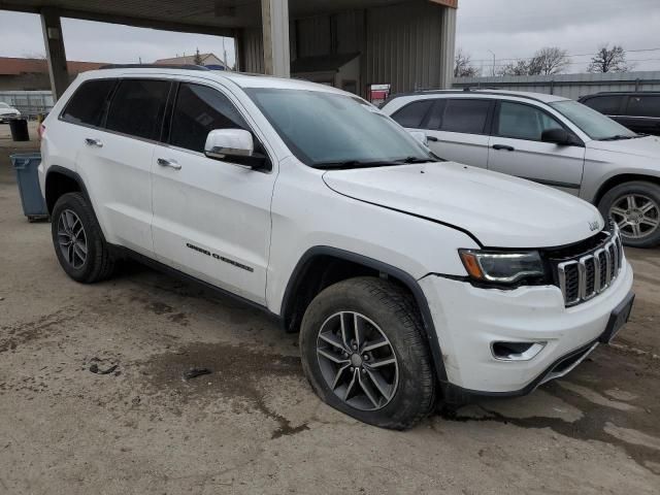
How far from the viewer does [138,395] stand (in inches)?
124

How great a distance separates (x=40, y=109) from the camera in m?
48.7

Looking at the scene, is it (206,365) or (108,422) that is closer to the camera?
(108,422)

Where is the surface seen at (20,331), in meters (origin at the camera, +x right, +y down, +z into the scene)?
(-2.26, 0.61, 3.96)

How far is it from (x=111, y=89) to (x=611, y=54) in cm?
5753

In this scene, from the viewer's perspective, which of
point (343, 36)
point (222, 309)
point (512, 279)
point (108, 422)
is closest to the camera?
point (512, 279)

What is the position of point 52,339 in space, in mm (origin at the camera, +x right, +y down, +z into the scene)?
(-1961, 651, 3832)

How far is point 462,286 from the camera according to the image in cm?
242

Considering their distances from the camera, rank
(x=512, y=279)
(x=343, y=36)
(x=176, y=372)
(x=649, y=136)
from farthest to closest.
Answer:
(x=343, y=36)
(x=649, y=136)
(x=176, y=372)
(x=512, y=279)

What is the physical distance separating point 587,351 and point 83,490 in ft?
8.24

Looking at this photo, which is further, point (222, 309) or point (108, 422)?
point (222, 309)

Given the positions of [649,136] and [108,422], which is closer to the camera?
[108,422]

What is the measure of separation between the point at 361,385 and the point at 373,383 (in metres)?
0.09

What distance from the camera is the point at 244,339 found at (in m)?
3.93

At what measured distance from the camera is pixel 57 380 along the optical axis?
3301mm

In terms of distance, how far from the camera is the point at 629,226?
6.58 meters

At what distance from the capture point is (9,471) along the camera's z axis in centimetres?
250

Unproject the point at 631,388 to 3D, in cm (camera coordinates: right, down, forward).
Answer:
(187, 87, 336)

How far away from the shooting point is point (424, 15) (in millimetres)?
15438

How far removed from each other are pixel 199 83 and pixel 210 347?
6.00 ft

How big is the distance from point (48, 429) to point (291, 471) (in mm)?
1308

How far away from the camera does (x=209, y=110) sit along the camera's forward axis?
11.8ft

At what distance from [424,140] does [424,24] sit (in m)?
12.4
